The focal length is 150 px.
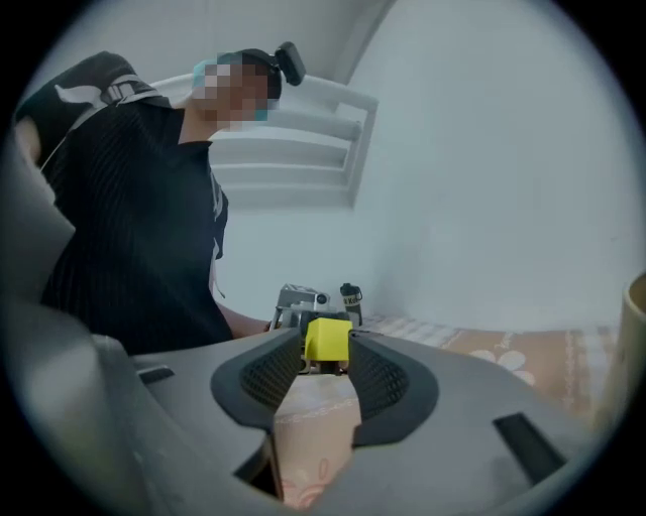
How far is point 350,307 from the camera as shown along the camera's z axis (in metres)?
0.705

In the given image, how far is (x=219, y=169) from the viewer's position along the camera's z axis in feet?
2.661

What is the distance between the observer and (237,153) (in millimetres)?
811

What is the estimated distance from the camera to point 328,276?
891mm

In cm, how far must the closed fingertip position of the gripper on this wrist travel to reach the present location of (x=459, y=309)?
56.3

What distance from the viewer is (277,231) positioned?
85.5 centimetres

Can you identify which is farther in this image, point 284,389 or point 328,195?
point 328,195

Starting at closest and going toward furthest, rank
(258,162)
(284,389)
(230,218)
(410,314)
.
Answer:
(284,389) → (410,314) → (230,218) → (258,162)

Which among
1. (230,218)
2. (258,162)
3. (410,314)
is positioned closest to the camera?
(410,314)

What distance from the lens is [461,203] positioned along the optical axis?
1.225ft

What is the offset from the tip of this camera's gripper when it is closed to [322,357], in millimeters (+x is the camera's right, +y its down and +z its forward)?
(5, 29, 3)

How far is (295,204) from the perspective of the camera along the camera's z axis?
36.26 inches

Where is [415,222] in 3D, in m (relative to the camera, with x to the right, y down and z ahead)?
(0.372, -0.138, 0.562)

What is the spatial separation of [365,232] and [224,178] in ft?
3.160

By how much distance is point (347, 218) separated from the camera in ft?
3.310

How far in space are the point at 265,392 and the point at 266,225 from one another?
0.875m

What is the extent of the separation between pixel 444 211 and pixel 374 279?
52.4cm

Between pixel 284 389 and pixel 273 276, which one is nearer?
pixel 284 389

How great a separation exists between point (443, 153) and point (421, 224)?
0.277m

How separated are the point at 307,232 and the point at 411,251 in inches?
22.81

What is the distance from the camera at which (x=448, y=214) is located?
424 millimetres

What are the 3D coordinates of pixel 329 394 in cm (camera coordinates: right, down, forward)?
(1.1, 30.2, 26.2)

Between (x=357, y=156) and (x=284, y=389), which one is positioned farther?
(x=357, y=156)

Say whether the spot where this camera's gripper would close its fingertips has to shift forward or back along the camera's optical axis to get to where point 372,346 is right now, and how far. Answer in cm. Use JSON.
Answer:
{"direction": "back", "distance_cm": 2.4}

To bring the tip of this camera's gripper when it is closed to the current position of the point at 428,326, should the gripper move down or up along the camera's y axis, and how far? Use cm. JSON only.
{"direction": "down", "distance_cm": 21.7}

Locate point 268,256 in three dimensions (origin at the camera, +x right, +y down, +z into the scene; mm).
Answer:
(-308, 4, 816)

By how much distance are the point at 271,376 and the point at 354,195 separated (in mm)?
1046
